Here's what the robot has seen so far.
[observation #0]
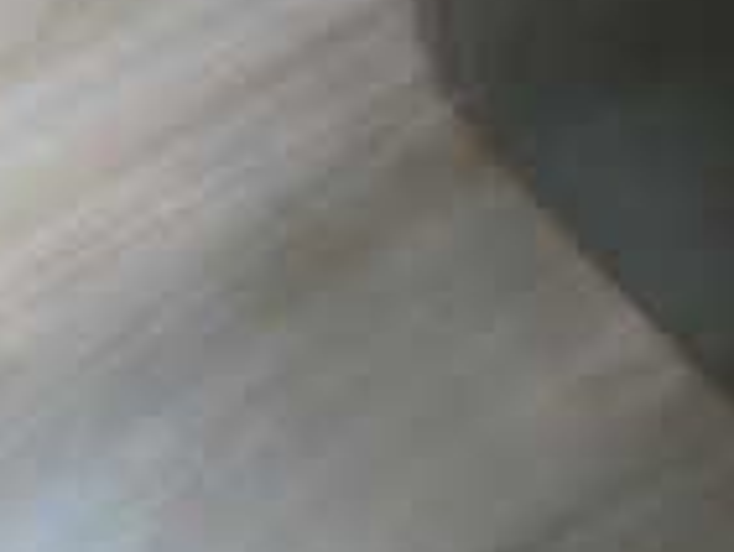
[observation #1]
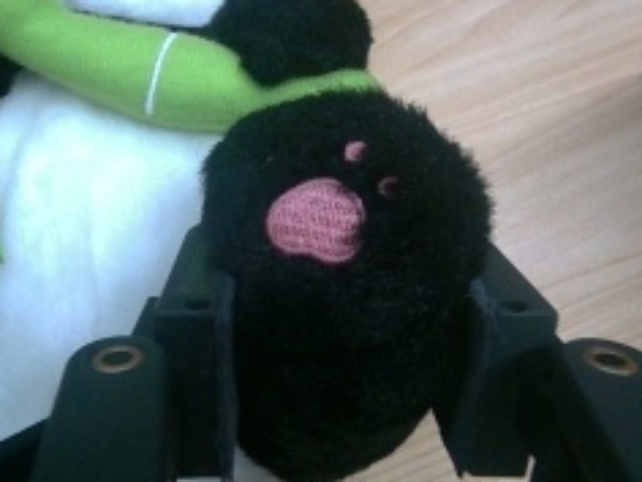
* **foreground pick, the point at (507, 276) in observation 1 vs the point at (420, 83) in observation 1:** The point at (507, 276) in observation 1.
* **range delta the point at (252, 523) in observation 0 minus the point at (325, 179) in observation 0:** -2.6 cm.
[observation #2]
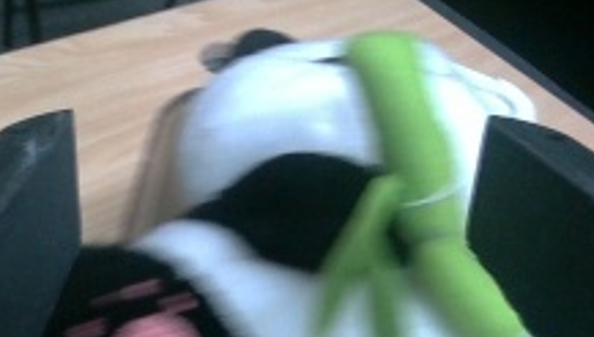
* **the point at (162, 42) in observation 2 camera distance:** 50.5 cm.
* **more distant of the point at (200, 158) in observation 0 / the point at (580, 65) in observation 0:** The point at (200, 158) in observation 0.
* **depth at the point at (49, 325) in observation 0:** 17.7 cm.
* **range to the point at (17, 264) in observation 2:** 7.3 cm.
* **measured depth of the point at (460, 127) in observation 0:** 19.2 cm.
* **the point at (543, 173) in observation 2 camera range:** 8.7 cm.
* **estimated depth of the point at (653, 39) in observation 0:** 12.9 cm.
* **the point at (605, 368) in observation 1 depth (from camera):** 7.2 cm.
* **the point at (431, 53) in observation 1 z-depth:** 27.1 cm.
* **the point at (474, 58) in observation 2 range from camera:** 59.0 cm.
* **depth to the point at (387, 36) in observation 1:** 27.7 cm.
